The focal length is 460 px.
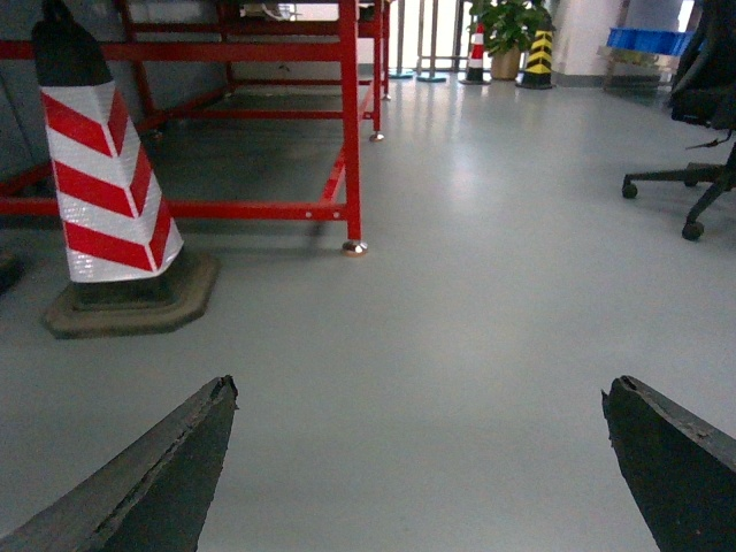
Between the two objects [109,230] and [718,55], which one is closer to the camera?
[109,230]

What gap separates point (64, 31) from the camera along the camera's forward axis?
86.3cm

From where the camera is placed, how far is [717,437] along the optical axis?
0.076 m

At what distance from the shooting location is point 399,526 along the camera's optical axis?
0.676 metres

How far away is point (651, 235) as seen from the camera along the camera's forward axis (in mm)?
1521

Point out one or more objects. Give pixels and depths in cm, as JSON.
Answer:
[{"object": "black office chair", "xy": [690, 171], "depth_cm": 170.4}]

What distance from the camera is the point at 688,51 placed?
5.018ft

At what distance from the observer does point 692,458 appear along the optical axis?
0.074 m

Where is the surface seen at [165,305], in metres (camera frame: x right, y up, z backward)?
(-0.504, -0.045, -1.095)

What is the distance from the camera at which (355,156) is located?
122.8 cm

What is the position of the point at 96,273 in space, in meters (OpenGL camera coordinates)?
(-0.641, 0.031, -1.046)

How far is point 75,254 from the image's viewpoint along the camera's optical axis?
102.6cm

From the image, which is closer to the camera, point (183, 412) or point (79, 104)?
point (183, 412)

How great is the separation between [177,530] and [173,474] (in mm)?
11

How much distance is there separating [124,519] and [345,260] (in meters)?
1.296

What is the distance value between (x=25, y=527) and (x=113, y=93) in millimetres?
1123

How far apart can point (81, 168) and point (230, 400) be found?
1.068m

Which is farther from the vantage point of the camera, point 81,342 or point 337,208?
point 337,208
